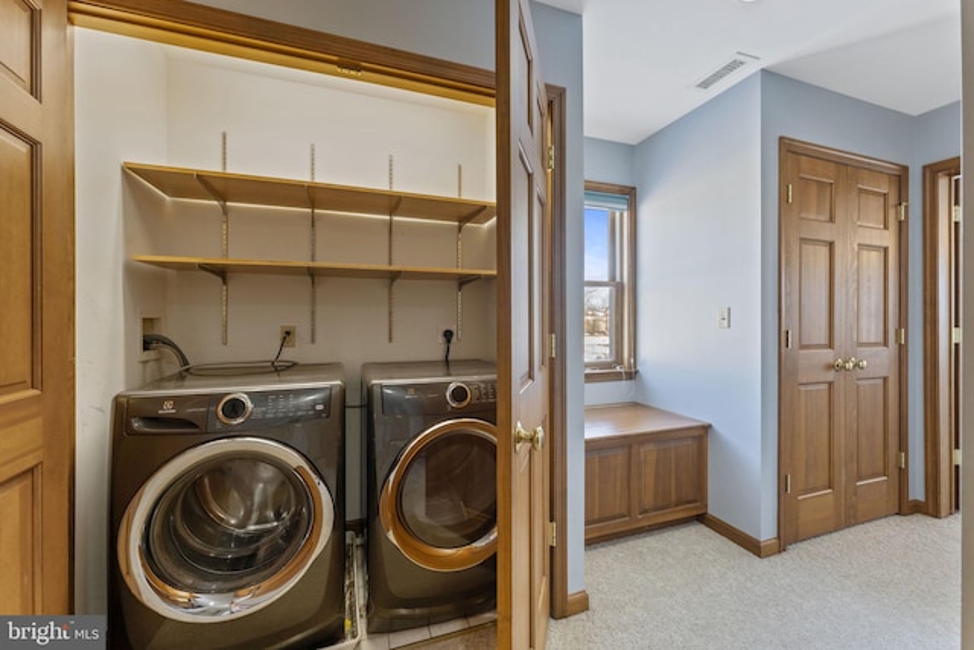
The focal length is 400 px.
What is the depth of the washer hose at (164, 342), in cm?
172.2
